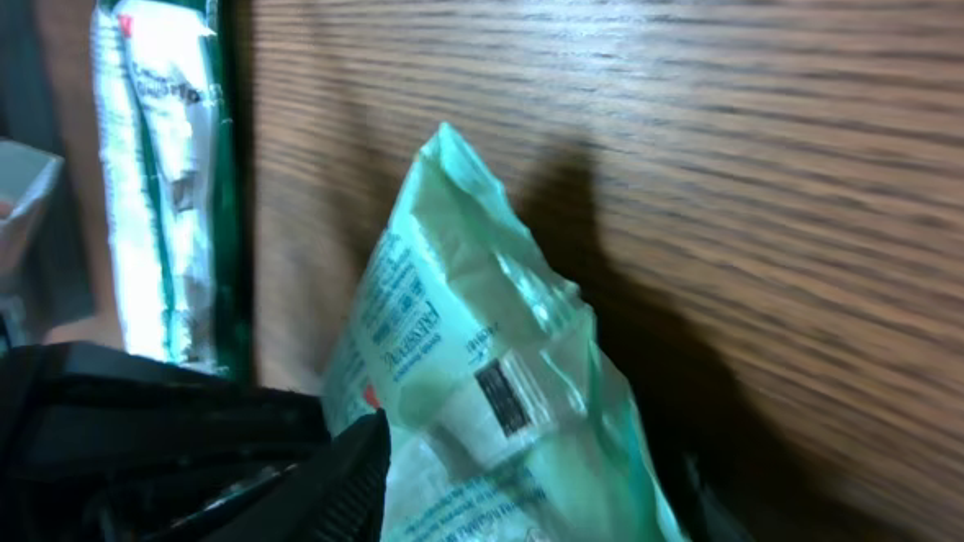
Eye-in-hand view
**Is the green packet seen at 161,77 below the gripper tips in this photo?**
no

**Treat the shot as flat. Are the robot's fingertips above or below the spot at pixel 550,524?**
above

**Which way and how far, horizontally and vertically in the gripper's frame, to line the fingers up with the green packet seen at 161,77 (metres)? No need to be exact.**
left: 0.12, up: 0.05

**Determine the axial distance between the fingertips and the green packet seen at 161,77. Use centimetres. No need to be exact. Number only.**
12

